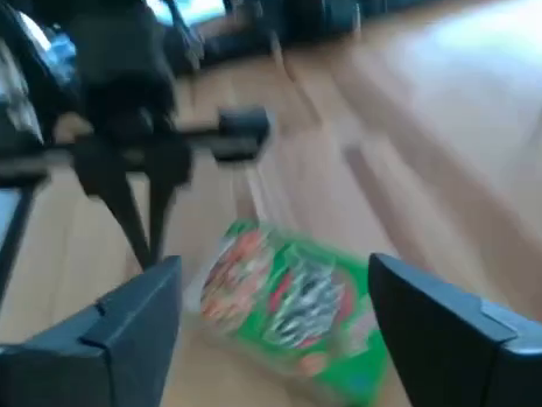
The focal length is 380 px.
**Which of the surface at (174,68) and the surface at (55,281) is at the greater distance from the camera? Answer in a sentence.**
Of the surface at (174,68) and the surface at (55,281), the one sitting further away is the surface at (174,68).

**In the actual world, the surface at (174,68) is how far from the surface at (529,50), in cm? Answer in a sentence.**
Measured point to point, the surface at (174,68) and the surface at (529,50) are 41 centimetres apart.

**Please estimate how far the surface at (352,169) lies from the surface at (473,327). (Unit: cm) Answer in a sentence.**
A straight line from the surface at (352,169) to the surface at (473,327) would be 28 centimetres long.

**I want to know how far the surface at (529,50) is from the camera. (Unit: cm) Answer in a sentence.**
The camera is separated from the surface at (529,50) by 42 centimetres.

